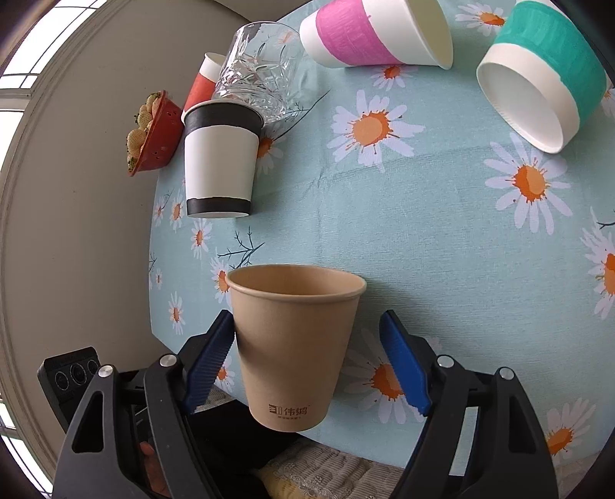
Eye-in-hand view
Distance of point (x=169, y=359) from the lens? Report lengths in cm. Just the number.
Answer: 7.0
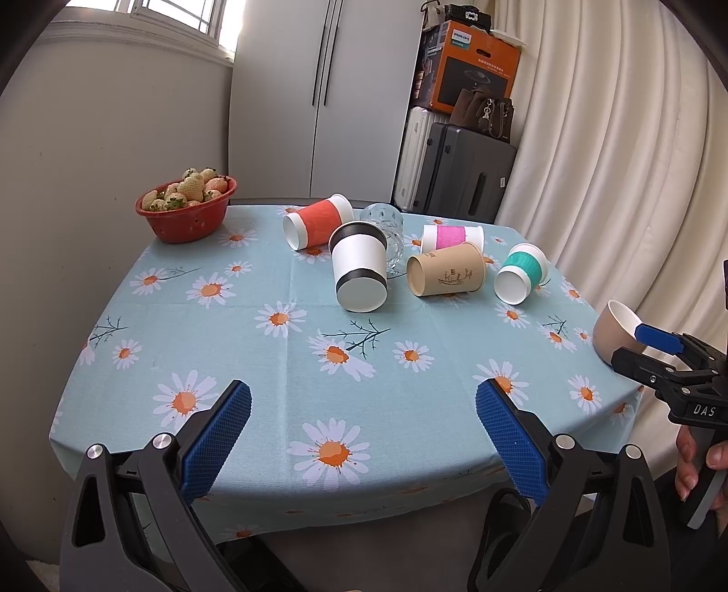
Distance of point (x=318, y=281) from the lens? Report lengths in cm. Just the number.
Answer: 35.5
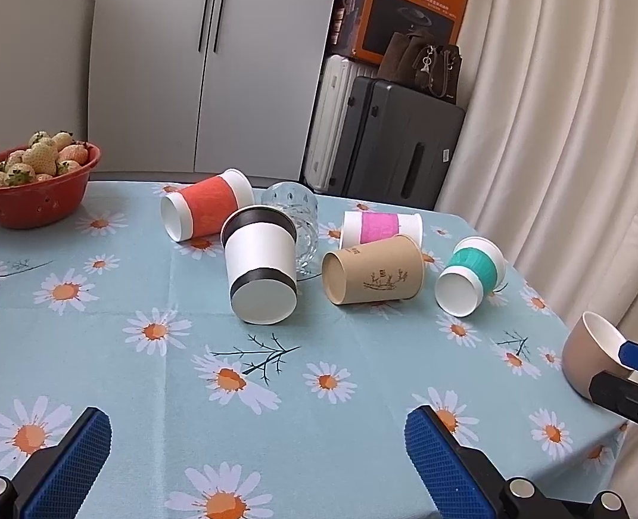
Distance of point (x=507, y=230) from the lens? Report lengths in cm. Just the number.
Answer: 115.3
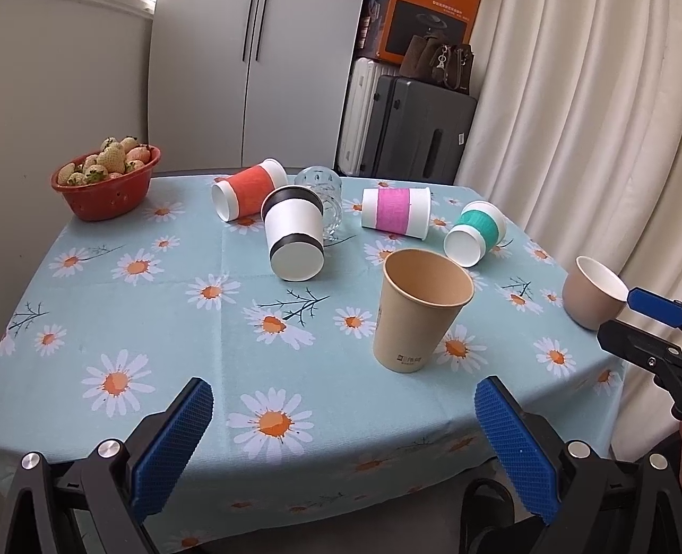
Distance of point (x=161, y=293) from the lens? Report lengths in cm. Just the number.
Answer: 29.8
